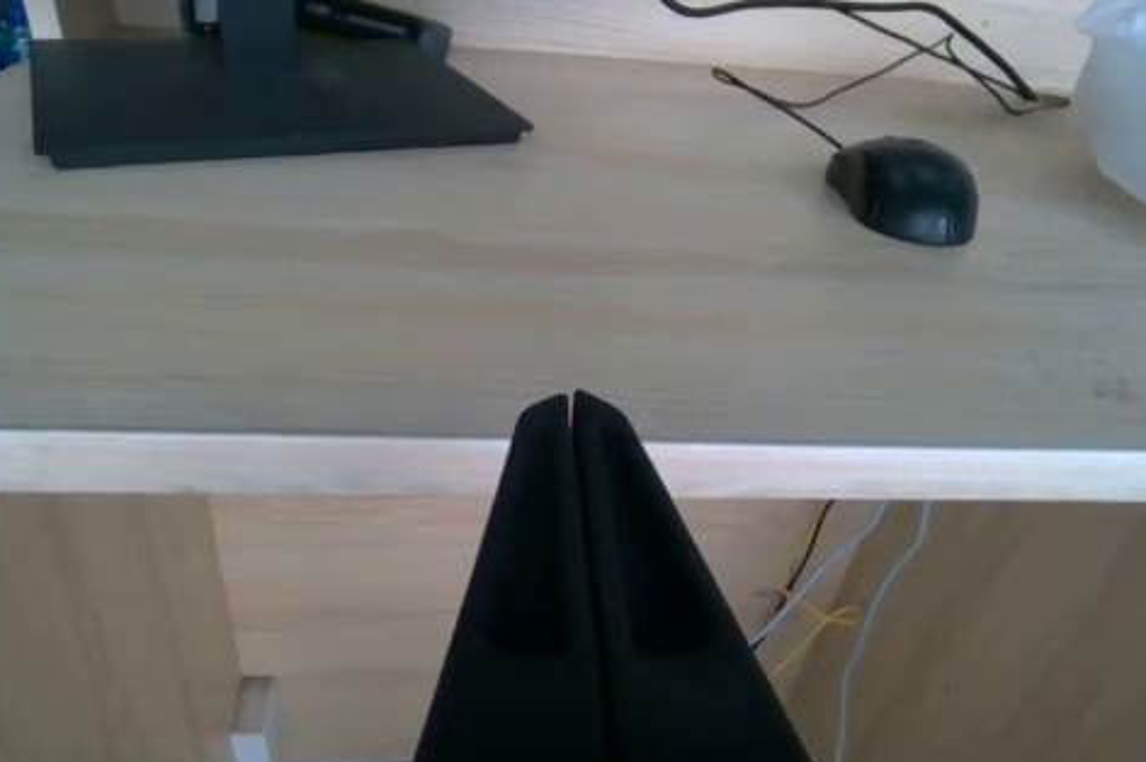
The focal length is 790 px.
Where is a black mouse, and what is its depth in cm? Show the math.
Location: (899, 180)
Opposite edges: (830, 169), (976, 206)
Apparent size = sqrt((976 - 830)^2 + (206 - 169)^2) = 151 px
Physical size ≈ 6.8 cm
Distance = focal length * physical size / apparent size = 790 * 6.8 / 151 = 35.6 cm
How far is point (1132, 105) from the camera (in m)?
0.391
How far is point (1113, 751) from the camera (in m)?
0.620
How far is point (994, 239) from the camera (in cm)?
35.9
